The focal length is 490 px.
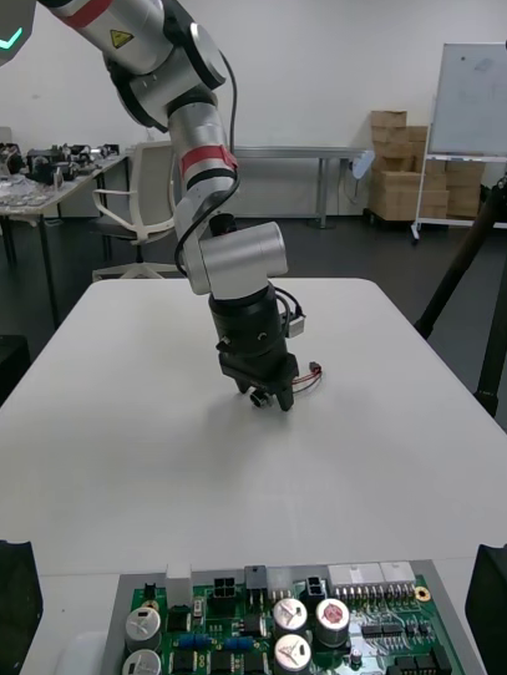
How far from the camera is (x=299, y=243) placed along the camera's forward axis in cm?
469.0

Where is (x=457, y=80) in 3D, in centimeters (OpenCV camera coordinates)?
(170.9, -215.3, 397.1)

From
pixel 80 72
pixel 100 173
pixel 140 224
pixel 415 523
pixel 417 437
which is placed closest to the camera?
pixel 415 523

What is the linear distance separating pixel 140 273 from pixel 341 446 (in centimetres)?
288.5

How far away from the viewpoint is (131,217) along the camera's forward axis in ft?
10.095

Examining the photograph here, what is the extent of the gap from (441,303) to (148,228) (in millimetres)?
2254

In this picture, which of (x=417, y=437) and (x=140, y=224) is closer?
(x=417, y=437)

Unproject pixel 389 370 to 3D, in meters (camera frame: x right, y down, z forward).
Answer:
(0.236, 0.057, 0.850)

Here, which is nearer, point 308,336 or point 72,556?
point 72,556

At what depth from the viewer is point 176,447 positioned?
2.112ft

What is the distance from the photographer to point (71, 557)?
483mm

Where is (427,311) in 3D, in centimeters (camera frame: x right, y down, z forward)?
(48.3, -7.1, 134.7)

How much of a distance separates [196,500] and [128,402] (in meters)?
0.236

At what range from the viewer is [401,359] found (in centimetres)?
88.7

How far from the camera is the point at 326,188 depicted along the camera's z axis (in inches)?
208.50

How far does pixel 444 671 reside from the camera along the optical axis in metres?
0.245

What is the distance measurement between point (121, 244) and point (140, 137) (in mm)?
1369

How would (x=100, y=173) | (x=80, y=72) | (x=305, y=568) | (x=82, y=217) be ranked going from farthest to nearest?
(x=82, y=217) > (x=80, y=72) > (x=100, y=173) > (x=305, y=568)

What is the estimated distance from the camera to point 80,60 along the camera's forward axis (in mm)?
4659

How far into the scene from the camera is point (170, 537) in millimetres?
507

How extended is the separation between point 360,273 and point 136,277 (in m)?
1.738

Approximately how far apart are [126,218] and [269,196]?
2.458 metres

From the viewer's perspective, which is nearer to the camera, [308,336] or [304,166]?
[308,336]
